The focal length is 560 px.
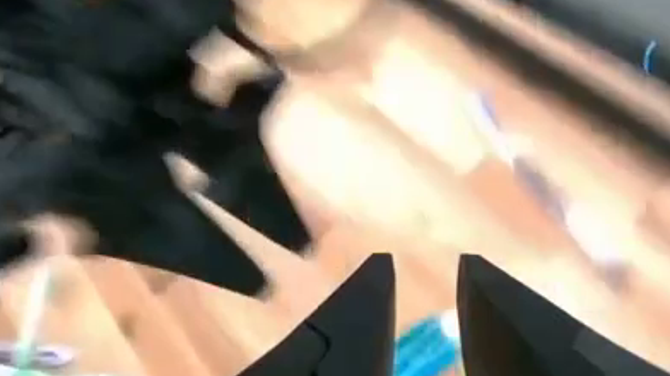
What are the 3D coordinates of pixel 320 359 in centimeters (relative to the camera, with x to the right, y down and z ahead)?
(-0.2, 2.0, 6.6)

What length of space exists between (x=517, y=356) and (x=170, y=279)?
485 mm

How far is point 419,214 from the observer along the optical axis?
44.3 cm

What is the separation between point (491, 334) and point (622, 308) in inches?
13.11

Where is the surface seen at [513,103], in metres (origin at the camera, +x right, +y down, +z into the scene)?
(0.145, -0.069, 0.441)

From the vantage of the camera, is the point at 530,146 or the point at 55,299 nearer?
the point at 530,146

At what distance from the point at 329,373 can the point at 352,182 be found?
416 mm

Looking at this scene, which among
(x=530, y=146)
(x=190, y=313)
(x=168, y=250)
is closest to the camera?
(x=168, y=250)

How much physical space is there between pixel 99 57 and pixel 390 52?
0.313 meters

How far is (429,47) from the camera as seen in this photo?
0.491 meters

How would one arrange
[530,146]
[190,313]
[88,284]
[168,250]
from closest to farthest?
[168,250]
[530,146]
[190,313]
[88,284]

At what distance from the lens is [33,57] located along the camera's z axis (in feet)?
0.803

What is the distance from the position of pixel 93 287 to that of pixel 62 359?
2.74 inches

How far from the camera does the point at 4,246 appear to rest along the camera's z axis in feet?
0.659

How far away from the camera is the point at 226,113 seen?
0.909 feet

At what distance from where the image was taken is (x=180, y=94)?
0.838 feet

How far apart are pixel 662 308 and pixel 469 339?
326mm

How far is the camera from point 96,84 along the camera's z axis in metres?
0.237

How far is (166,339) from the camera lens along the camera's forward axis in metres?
0.499

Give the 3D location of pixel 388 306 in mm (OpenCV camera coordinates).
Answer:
(8, 18, 85)

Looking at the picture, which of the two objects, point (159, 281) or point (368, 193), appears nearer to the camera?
point (368, 193)

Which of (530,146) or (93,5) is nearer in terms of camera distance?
(93,5)

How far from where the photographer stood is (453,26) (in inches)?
19.23
